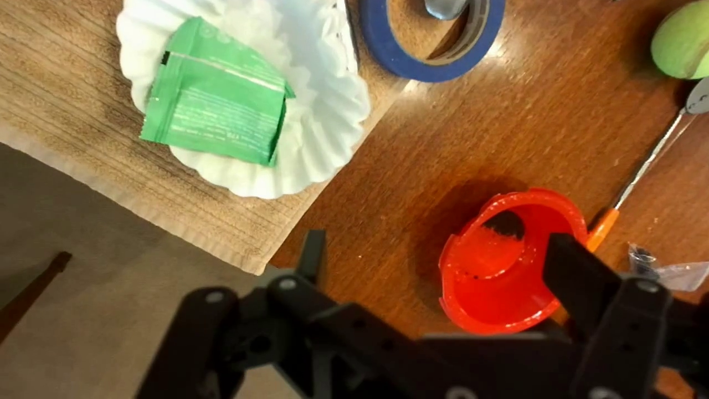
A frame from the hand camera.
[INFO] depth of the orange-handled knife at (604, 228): 42 cm.
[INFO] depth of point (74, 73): 28 cm.
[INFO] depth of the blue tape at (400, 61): 30 cm.
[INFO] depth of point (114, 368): 119 cm.
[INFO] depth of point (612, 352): 8 cm.
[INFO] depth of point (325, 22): 24 cm.
